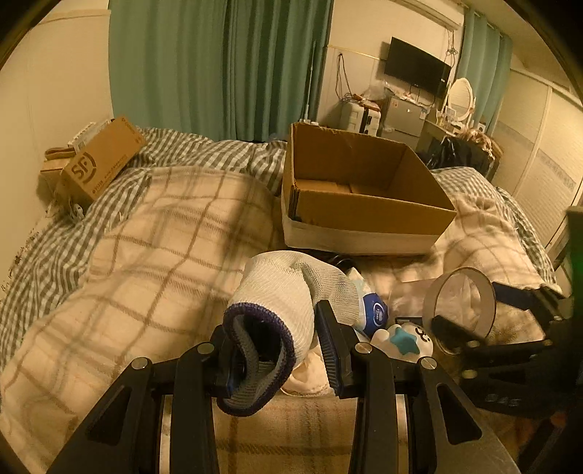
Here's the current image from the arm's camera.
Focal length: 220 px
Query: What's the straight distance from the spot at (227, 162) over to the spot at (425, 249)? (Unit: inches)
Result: 13.9 in
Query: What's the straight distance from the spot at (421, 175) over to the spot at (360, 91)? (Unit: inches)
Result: 79.9 in
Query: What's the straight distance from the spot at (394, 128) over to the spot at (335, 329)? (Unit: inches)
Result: 81.5 in
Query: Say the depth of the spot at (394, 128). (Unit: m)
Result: 1.573 m
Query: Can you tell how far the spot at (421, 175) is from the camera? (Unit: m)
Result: 0.297 m
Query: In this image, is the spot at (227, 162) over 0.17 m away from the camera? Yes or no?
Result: Yes
